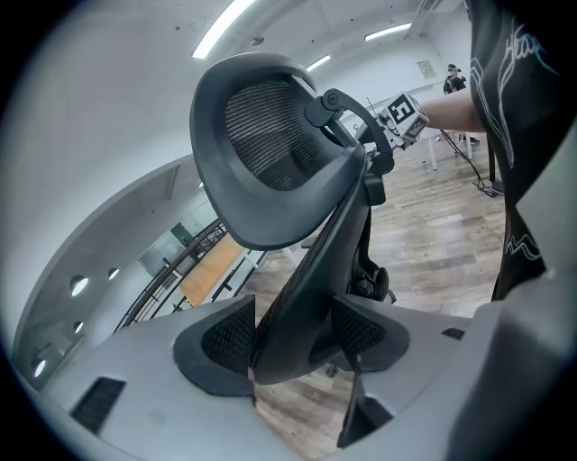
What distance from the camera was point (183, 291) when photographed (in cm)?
111.5

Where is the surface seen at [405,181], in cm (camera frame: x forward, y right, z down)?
(180.2, 192.6, -81.3)

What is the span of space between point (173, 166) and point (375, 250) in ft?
10.086

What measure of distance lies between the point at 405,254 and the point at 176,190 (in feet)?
24.614

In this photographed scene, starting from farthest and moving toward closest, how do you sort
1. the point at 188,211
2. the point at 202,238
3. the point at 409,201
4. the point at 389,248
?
1. the point at 188,211
2. the point at 202,238
3. the point at 409,201
4. the point at 389,248

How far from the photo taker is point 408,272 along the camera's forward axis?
0.882 metres

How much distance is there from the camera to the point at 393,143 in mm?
235

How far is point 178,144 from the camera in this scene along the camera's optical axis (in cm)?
169.5

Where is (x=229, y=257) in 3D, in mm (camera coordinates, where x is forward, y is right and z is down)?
(1150, -543, 253)

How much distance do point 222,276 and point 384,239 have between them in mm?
1601

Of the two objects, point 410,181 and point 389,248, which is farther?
point 410,181

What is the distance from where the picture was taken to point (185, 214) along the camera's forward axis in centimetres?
546.3

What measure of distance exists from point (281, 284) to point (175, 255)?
260.69 inches

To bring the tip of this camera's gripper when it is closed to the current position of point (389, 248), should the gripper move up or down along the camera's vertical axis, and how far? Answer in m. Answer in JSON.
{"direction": "down", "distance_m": 0.136}

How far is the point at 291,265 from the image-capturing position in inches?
73.32

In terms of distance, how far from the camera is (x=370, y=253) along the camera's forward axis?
4.189ft

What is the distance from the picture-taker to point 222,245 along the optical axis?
5.589ft

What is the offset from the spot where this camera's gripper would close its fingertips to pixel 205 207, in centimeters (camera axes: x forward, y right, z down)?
(594.1, -419.4, -116.2)

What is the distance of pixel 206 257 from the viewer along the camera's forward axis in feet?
5.425

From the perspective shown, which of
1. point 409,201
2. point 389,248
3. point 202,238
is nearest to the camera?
point 389,248

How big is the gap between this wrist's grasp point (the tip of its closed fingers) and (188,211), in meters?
7.321

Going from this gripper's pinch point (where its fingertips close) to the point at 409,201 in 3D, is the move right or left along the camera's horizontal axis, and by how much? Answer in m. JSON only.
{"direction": "right", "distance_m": 1.596}

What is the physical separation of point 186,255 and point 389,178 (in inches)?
145.27

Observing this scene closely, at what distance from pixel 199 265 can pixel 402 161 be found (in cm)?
428.5

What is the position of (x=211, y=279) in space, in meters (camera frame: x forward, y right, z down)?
(0.973, -0.632, 0.402)

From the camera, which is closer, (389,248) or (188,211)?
(389,248)
